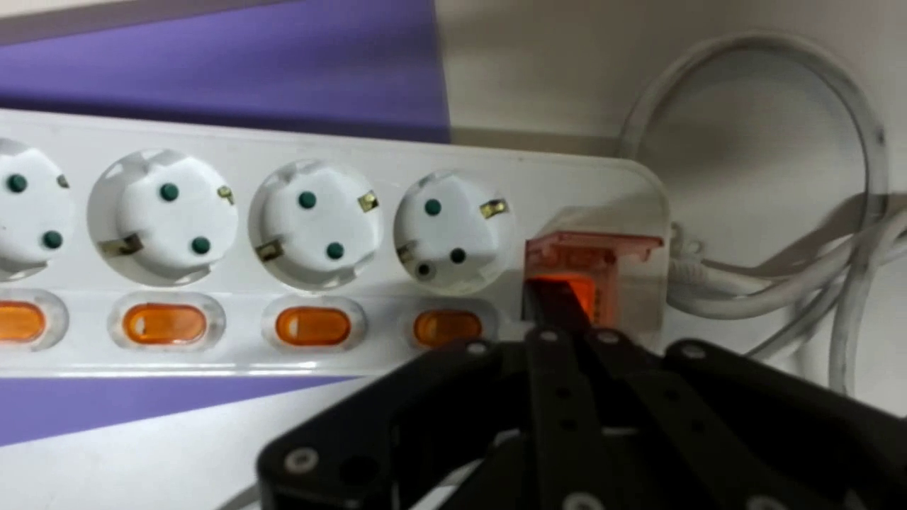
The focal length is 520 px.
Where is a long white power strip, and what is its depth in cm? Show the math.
Location: (222, 229)
Edge pixels: (334, 137), (334, 373)
Size in the image = 373 - 137 = 236 px
Actual size ≈ 7.3 cm
Distance from the camera = focal length * actual size / size in the image = 520 * 7.3 / 236 = 16.1 cm
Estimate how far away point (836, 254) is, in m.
0.21
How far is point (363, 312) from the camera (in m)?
0.16
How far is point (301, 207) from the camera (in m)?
0.17
